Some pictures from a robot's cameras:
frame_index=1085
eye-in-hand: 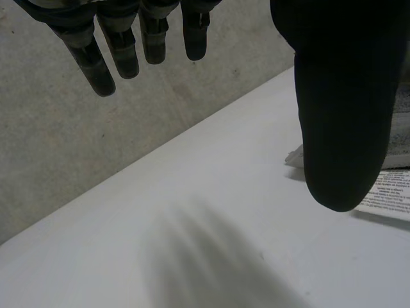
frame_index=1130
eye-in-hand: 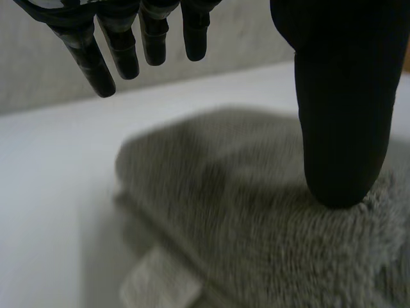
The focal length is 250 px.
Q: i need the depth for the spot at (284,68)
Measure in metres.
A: 0.78
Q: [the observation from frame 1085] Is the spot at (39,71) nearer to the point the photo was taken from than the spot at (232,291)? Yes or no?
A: No
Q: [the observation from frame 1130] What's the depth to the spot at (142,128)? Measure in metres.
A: 0.40
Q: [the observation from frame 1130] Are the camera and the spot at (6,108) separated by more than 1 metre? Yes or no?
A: No
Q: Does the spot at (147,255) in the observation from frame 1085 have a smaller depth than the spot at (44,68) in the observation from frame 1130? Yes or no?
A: Yes
